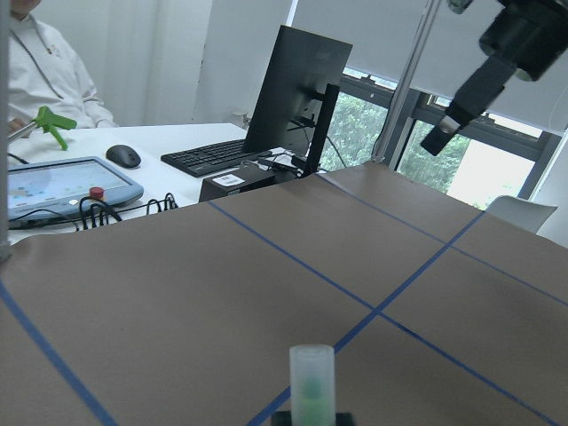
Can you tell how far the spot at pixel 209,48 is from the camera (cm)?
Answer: 225.1 centimeters.
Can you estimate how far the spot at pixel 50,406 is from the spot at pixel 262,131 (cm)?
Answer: 81.4 centimeters.
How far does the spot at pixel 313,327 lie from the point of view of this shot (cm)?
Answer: 56.8 centimeters.
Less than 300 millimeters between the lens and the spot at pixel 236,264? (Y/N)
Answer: N.
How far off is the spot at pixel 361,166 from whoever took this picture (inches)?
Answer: 53.6 inches.
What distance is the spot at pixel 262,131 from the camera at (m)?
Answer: 1.070 meters.
